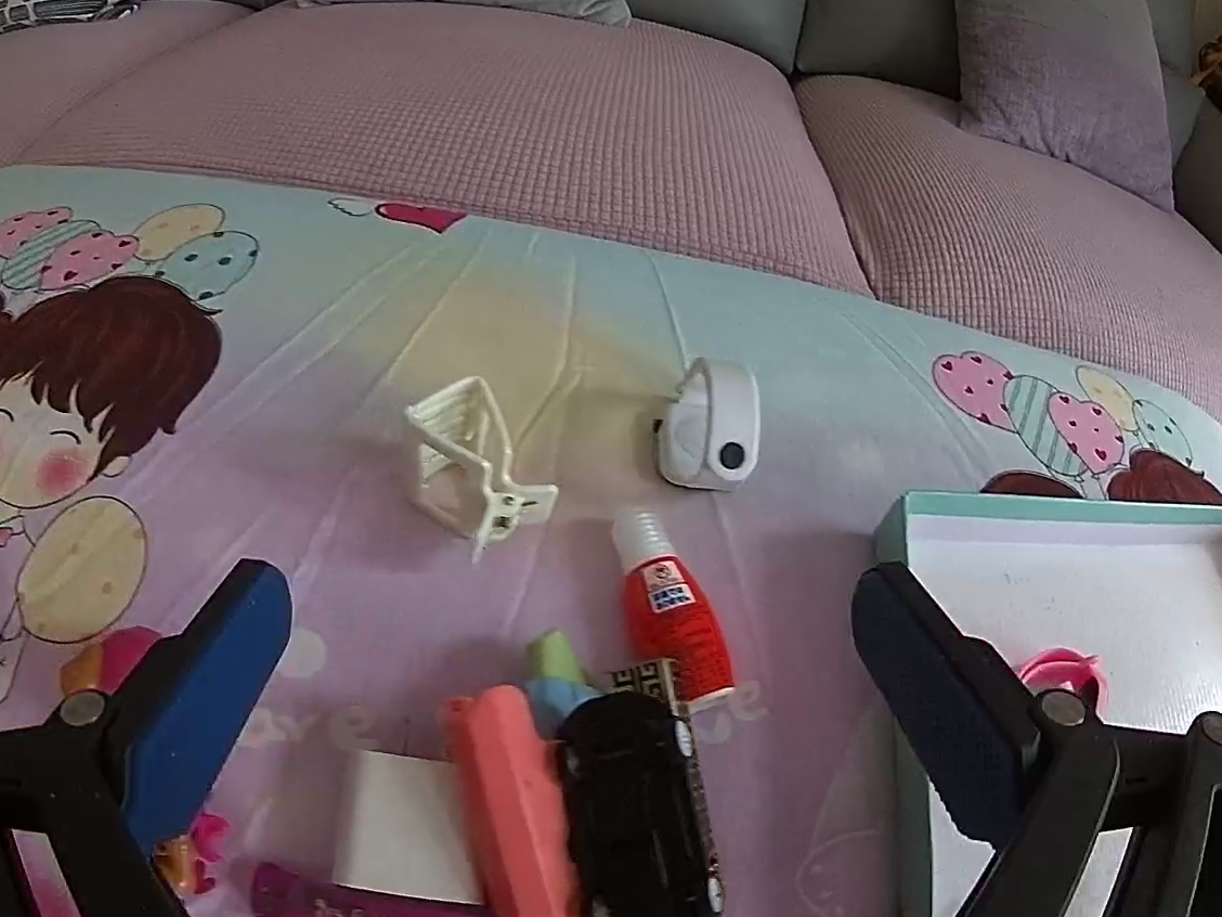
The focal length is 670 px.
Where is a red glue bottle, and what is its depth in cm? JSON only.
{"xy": [672, 618], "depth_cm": 20.5}
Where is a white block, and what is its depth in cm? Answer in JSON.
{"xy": [408, 823], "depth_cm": 14.5}
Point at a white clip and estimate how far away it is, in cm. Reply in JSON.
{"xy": [472, 465], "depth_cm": 20.2}
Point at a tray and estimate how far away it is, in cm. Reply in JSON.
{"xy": [1101, 530], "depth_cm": 23.4}
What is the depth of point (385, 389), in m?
0.275
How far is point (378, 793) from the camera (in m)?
0.150
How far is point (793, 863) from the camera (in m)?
0.159
